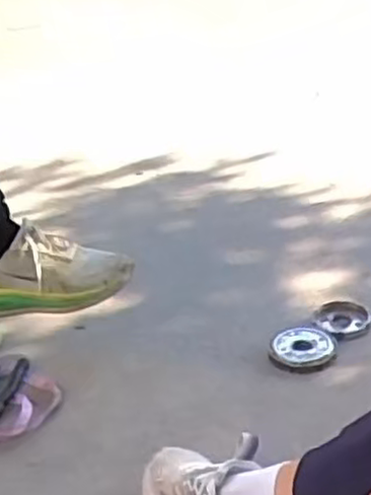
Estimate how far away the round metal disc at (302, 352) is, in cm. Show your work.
Opposite edges: (268, 350), (336, 350)
True size ~ 11.0 cm
Size in pixels = 336 - 268 = 68 px
Focal length ~ 720 px
Distance = focal length * true size / size in pixels = 720 * 11.0 / 68 = 116.5 cm
